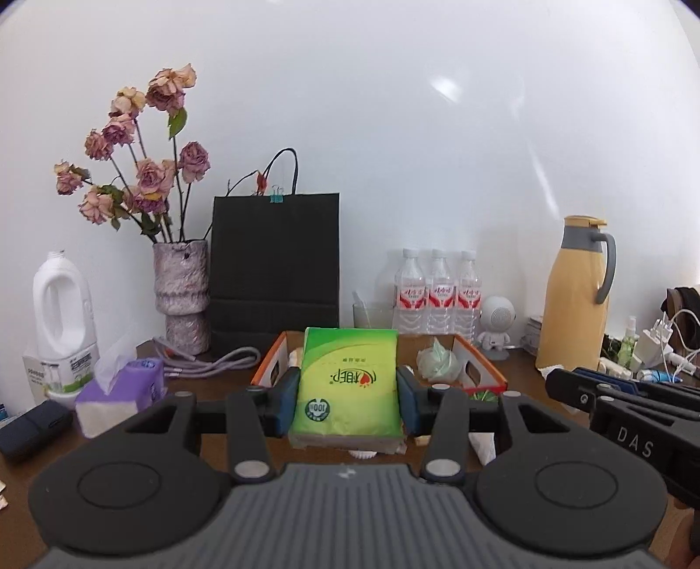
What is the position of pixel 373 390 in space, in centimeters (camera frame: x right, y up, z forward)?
(1.1, -4.1, 13.4)

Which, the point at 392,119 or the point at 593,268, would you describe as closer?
the point at 593,268

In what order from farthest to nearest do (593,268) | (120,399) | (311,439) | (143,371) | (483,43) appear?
(483,43) → (593,268) → (143,371) → (120,399) → (311,439)

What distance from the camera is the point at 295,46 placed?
599mm

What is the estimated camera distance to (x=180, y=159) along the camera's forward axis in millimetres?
487

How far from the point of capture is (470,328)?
2.169 feet

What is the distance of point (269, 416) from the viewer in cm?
9.8

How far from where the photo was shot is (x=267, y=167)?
0.61m

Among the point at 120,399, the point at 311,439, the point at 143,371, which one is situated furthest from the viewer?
the point at 143,371

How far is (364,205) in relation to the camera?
66.8 centimetres

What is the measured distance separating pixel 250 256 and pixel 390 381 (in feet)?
1.64

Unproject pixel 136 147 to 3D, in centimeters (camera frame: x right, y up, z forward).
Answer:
(-52.3, 36.0, 62.3)

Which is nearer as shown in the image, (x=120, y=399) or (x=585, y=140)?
(x=120, y=399)

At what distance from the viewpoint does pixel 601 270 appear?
46.6cm

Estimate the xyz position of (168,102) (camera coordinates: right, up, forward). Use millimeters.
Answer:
(-271, 286, 374)

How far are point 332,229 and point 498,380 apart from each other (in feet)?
1.20

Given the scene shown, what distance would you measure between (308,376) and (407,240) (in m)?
0.58

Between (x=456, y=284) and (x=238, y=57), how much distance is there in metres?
0.73

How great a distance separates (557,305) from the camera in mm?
527

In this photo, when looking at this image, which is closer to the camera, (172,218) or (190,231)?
(172,218)

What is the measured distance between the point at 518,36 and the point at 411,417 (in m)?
0.96

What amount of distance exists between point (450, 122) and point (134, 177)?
0.75 m

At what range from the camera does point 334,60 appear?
1.993 feet
